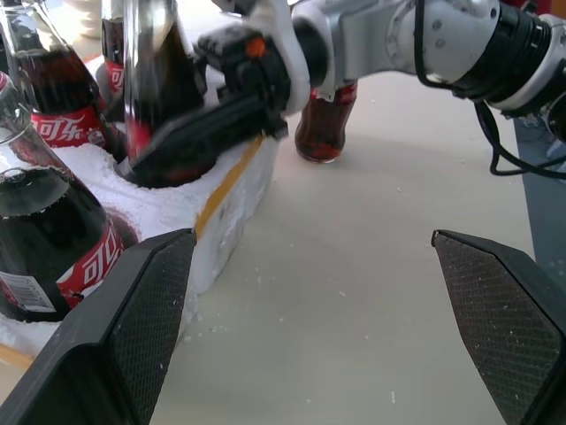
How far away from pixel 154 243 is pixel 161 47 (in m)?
0.13

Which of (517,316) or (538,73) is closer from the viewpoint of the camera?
(517,316)

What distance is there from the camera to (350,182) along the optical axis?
36.5 centimetres

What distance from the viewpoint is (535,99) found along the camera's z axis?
0.783ft

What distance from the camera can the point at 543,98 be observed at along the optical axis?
9.36 inches

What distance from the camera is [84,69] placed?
0.22 metres

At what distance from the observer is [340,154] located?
15.63 inches

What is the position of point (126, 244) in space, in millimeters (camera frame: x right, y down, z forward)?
(-81, 16, 180)

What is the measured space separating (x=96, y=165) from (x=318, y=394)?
199 mm

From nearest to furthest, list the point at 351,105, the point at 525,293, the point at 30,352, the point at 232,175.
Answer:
the point at 525,293 < the point at 30,352 < the point at 232,175 < the point at 351,105

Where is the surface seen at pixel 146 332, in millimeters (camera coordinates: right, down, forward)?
(-27, 23, 68)

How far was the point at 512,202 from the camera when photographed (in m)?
0.36

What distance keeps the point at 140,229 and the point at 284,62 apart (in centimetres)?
12.0

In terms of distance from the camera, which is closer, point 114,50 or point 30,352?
point 30,352

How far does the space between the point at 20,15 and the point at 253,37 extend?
12.9cm

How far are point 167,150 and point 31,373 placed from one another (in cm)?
14.8

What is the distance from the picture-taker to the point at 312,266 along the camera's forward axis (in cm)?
28.8

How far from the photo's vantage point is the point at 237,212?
0.26 metres

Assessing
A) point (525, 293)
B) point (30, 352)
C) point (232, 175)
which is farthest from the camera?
point (232, 175)

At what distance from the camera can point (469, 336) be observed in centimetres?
8.5

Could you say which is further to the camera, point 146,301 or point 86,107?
point 86,107

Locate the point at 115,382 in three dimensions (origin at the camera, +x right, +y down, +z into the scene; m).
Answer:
(-0.029, 0.029, 0.059)

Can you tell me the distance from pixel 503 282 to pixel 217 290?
0.22m
